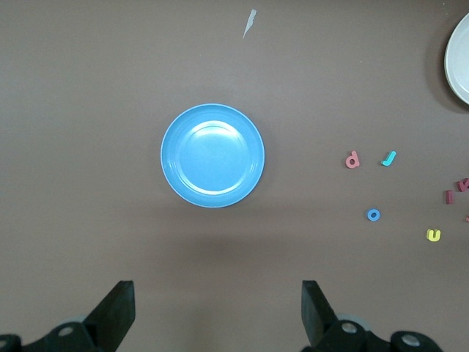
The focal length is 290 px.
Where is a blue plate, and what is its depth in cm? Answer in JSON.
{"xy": [212, 146], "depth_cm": 55.3}
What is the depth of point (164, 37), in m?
0.532
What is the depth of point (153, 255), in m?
0.586
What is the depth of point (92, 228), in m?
0.579
